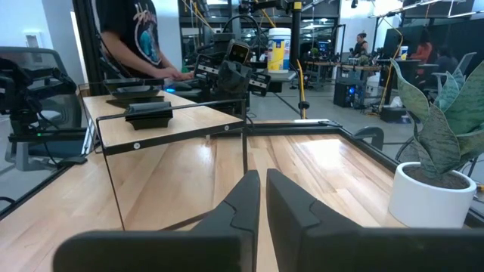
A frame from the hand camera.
Question: The gripper should point straight at the potted plant at 434,191. How far must it move in each in-plane direction?
Answer: 25.4 centimetres right, then 12.9 centimetres down

Question: distance camera the potted plant at 434,191
Answer: 33.1 centimetres

